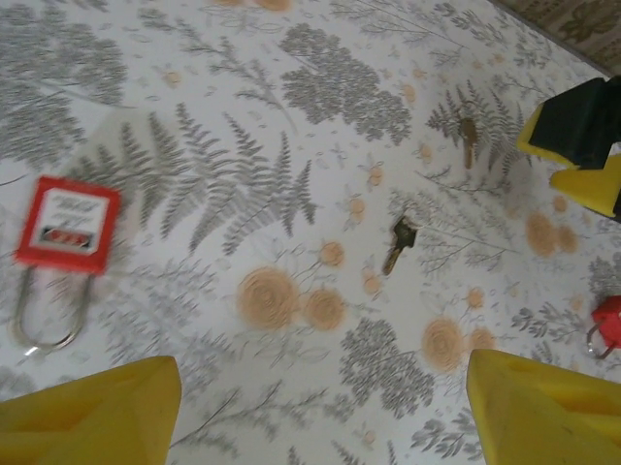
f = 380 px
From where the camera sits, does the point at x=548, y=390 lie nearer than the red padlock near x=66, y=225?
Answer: yes
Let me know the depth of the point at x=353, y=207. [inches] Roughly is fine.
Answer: 11 inches
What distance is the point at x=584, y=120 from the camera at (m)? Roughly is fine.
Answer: 0.25 meters
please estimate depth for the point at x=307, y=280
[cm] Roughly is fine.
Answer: 26 centimeters
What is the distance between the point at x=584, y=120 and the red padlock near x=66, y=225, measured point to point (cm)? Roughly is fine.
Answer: 32 centimeters
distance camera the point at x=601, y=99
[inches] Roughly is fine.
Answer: 10 inches
